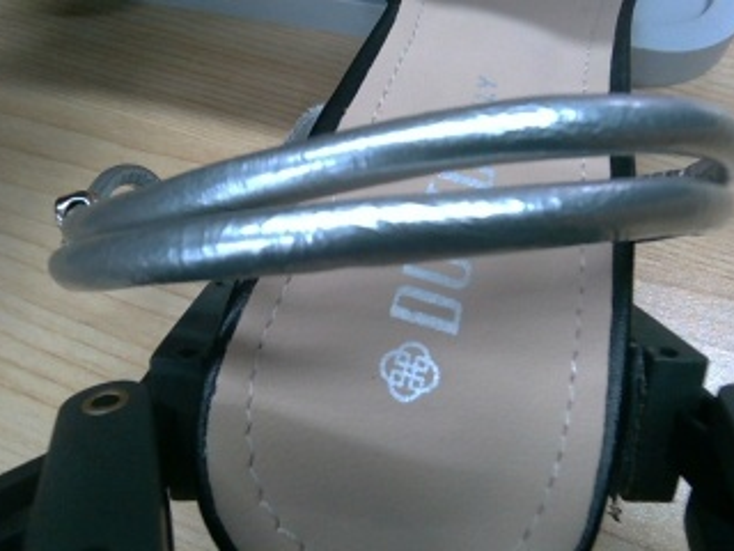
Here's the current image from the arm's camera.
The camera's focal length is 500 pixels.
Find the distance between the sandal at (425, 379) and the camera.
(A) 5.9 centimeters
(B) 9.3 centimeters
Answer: A
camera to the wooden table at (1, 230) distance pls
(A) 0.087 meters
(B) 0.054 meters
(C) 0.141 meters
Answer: C
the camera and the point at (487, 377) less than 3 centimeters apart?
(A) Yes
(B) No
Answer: B
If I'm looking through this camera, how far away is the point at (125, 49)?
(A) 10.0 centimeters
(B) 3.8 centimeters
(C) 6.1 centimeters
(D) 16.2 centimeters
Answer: D
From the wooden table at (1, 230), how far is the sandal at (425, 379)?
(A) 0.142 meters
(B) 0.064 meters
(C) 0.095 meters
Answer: A
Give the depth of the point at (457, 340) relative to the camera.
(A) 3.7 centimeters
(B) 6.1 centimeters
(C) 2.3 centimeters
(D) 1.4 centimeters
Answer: B
